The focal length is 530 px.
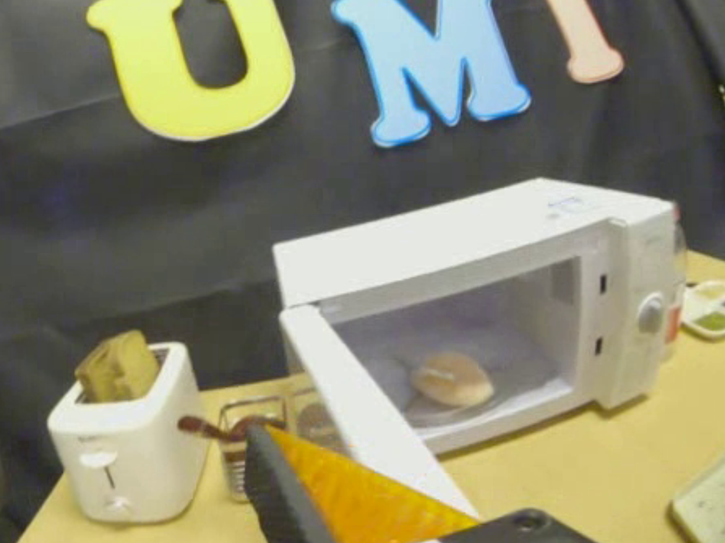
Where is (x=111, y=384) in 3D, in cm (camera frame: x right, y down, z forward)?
(-26.0, 14.8, 50.4)

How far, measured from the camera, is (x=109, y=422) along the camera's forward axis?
0.446 m

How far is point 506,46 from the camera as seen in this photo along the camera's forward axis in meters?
0.953

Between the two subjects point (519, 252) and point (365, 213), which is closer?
point (519, 252)

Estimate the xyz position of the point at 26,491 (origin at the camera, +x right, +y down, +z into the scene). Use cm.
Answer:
(-56.8, 51.3, 76.1)

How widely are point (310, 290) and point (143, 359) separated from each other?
0.233 m

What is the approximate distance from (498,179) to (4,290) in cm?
92.5

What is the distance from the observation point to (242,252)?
825 mm

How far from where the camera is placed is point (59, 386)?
752 millimetres

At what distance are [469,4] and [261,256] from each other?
70.3 centimetres

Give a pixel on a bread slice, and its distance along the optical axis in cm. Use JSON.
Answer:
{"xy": [117, 367], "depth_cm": 51.0}

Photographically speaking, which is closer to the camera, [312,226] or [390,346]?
[390,346]

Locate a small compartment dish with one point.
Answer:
(719,310)

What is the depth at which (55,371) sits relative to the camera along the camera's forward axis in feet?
2.453

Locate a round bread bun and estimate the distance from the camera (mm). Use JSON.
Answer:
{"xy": [451, 376], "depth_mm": 673}

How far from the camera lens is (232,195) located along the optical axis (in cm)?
81.3

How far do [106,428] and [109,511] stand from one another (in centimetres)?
13.0

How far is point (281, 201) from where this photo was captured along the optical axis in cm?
84.4

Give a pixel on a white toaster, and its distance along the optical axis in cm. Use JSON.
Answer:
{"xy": [128, 453], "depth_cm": 44.9}

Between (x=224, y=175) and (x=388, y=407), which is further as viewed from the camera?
(x=224, y=175)

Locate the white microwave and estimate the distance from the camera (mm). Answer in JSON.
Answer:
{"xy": [472, 266], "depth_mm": 488}

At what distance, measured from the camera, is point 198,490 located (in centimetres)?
56.6
